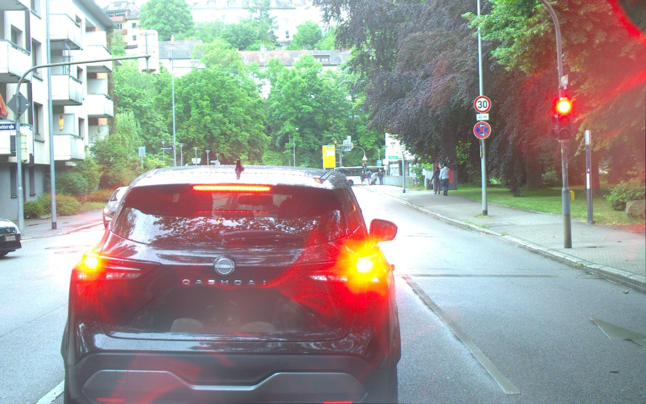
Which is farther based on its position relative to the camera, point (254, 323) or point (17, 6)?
point (17, 6)

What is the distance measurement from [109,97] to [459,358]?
191 ft

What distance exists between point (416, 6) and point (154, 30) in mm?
25514

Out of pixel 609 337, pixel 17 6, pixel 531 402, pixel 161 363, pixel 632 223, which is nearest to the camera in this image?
pixel 161 363

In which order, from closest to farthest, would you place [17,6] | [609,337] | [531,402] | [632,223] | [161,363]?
[161,363] < [531,402] < [609,337] < [632,223] < [17,6]

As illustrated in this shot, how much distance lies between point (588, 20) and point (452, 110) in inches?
825

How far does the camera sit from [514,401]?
809 centimetres

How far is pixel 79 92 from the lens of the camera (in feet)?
175

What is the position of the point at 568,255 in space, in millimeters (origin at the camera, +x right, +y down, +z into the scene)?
(4789, 1110, 22323)

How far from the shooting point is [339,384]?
568 cm

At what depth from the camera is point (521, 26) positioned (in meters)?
34.2

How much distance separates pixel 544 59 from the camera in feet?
115

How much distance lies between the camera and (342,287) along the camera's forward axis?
19.0ft

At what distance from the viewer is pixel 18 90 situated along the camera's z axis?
44203 millimetres

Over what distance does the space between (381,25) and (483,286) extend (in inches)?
1901

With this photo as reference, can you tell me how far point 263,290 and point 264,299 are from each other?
45mm

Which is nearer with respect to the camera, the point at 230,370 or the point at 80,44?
the point at 230,370

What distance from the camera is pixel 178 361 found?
18.8 feet

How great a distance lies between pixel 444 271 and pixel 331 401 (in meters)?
13.6

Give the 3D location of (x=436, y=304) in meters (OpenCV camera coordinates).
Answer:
(1.43, 1.30, 14.25)

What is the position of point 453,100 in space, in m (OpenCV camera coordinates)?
(5.84, -4.29, 50.94)

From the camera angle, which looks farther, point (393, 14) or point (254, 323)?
point (393, 14)

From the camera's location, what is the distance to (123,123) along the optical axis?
7545 centimetres
